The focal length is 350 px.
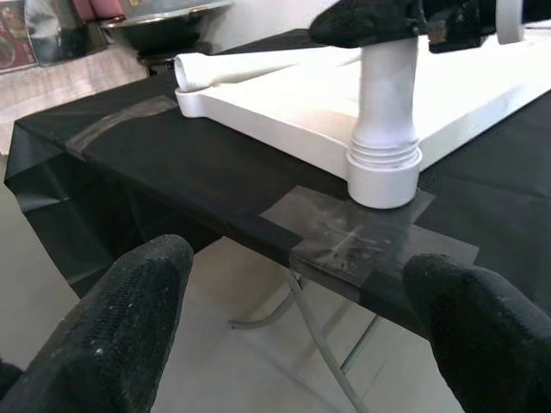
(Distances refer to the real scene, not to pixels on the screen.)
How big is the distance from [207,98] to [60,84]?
89.7cm

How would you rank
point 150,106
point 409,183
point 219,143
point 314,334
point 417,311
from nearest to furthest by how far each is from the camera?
point 417,311 → point 409,183 → point 219,143 → point 150,106 → point 314,334

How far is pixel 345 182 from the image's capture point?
0.33 m

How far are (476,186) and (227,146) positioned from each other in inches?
10.30

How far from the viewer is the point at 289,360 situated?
0.89 m

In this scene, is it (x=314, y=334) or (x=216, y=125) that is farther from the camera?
(x=314, y=334)

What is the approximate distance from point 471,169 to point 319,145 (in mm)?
137

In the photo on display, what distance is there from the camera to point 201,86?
1.595ft

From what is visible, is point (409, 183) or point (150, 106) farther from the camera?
point (150, 106)

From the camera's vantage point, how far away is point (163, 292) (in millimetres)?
78

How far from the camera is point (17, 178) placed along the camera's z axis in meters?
0.62

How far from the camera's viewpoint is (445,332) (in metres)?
0.08

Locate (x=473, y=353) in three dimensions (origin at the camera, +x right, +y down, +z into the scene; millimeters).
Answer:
(42, 31, 73)

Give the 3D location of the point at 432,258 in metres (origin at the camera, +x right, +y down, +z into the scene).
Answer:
(0.041, 0.014, 0.092)

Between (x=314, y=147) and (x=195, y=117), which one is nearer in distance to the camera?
(x=314, y=147)

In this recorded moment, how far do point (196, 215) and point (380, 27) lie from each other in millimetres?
220

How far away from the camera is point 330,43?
24.3 centimetres

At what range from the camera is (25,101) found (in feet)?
3.44

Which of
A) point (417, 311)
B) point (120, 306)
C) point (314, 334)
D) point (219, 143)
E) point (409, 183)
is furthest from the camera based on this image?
point (314, 334)

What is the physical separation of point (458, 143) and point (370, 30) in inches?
6.96

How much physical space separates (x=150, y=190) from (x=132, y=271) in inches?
12.73

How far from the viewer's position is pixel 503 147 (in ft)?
1.10

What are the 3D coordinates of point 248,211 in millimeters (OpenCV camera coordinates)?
(-25, 5, 307)
